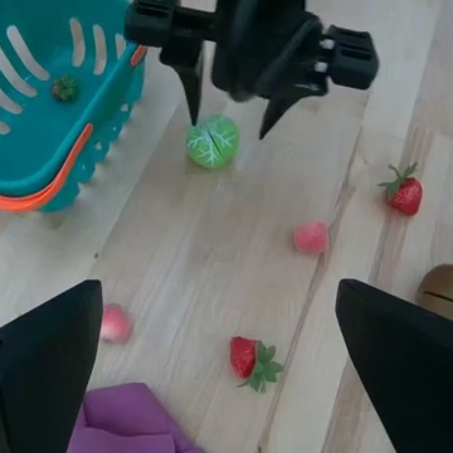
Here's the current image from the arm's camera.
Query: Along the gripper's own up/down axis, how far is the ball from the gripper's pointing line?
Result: On the wrist cam picture, the ball is away from where the fingers aim, vertically, by 0.4 cm up.
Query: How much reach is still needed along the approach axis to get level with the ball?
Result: The axial distance from the jaws to the ball is 28.4 cm.
